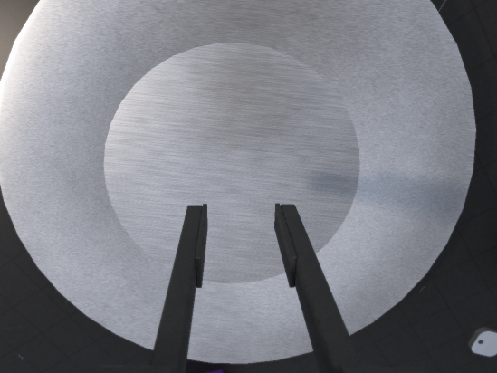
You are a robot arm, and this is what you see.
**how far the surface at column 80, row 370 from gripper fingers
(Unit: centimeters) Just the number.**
21.9

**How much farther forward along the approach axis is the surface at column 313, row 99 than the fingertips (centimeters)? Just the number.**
6.1

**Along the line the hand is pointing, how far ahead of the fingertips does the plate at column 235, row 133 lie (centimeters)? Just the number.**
6.1

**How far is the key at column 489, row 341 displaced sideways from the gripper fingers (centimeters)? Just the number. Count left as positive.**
-18.2

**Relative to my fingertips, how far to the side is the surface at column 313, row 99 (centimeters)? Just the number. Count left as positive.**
-4.2

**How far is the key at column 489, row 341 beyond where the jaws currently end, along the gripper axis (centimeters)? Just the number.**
5.7

